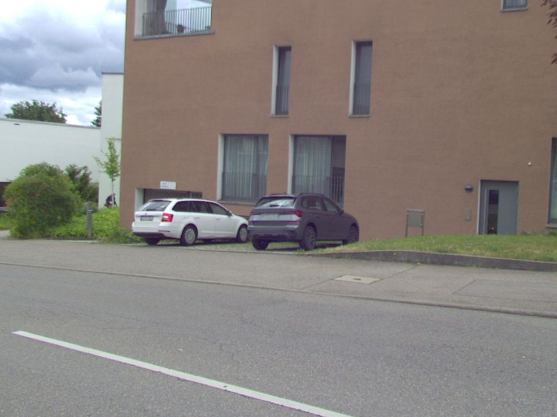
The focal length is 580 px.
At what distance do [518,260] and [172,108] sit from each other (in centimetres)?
1609

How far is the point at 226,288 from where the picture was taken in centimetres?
1126

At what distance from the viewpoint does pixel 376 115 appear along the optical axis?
1959 centimetres

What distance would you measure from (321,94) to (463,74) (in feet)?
16.2

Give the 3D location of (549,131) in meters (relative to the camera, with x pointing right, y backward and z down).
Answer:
(8.10, -17.13, -2.23)

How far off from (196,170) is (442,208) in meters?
9.75

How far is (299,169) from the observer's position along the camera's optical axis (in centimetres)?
2169

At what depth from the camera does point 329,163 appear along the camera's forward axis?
68.3 feet

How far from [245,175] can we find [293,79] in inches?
167

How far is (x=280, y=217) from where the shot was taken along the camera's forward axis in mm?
15041

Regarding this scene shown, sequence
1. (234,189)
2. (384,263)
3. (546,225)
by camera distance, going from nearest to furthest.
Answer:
(384,263) → (546,225) → (234,189)

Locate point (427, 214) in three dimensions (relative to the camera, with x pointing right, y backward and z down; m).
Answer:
(4.89, -18.92, 0.18)

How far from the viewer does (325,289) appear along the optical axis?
34.7 feet

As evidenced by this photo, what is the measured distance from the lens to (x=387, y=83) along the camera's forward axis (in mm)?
19361

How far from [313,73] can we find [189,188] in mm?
6760

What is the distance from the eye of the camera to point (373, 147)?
19.7m

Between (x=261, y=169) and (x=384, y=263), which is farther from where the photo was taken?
(x=261, y=169)

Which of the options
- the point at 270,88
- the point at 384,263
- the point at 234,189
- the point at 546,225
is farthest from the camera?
the point at 234,189

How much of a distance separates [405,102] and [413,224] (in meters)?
4.31

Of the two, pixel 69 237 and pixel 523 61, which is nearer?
pixel 523 61

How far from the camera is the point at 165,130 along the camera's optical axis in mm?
23744

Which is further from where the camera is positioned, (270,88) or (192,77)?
(192,77)

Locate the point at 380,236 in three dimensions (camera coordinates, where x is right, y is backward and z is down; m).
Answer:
(3.49, -19.66, 0.90)
